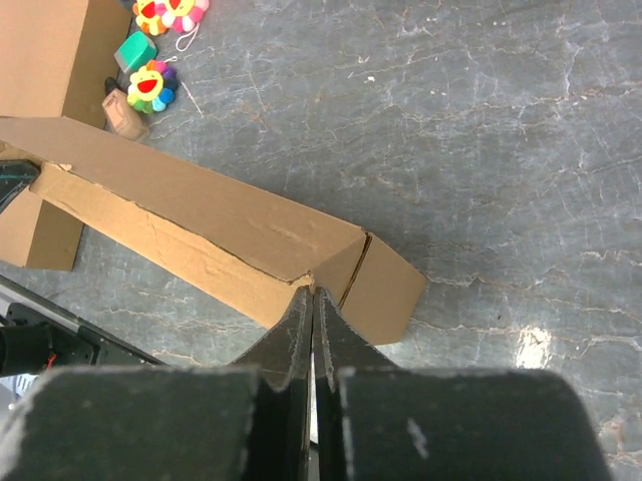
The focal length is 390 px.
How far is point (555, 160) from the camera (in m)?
0.310
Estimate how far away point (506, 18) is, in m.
0.340
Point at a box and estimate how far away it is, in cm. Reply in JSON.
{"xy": [239, 241], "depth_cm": 16.8}
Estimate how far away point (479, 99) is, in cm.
34.1
